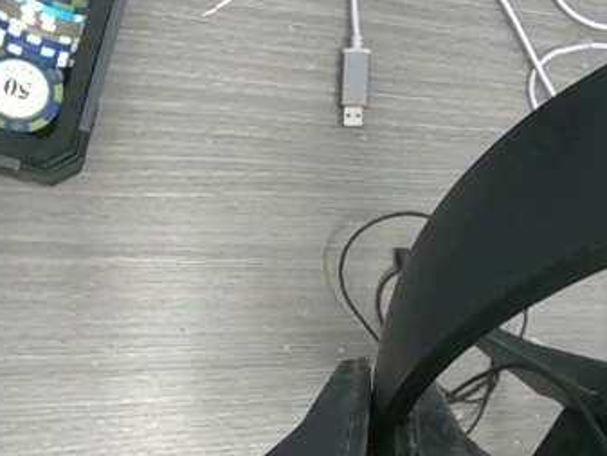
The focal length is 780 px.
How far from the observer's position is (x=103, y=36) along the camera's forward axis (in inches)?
15.61

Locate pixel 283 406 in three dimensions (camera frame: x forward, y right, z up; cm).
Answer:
(46.5, -1.1, -10.7)

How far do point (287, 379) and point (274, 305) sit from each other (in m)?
0.04

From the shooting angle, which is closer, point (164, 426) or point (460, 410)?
point (164, 426)

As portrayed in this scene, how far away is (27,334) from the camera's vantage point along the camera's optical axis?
426mm

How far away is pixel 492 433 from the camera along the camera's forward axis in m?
0.51

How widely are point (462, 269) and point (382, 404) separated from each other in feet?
0.08

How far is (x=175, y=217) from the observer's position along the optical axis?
453mm

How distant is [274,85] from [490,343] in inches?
8.52

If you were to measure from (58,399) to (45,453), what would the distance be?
0.03 m

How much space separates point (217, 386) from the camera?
0.45m

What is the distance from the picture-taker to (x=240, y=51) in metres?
0.47

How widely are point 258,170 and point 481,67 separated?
0.17 metres

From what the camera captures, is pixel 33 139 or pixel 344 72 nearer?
pixel 33 139

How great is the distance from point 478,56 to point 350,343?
208mm

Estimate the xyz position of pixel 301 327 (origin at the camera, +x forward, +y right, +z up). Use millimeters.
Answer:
(471, 0, -60)

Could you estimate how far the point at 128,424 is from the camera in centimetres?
43.9

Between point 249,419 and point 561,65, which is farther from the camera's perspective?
point 561,65

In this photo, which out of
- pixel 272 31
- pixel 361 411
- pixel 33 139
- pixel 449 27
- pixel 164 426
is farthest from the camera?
pixel 449 27

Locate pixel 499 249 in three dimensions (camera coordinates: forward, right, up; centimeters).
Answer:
(8.9, 2.3, -0.3)

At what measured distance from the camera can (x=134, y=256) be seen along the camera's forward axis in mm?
445

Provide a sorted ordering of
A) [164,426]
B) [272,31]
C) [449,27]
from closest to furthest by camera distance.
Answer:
[164,426] → [272,31] → [449,27]

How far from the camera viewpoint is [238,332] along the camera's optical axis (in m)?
0.46
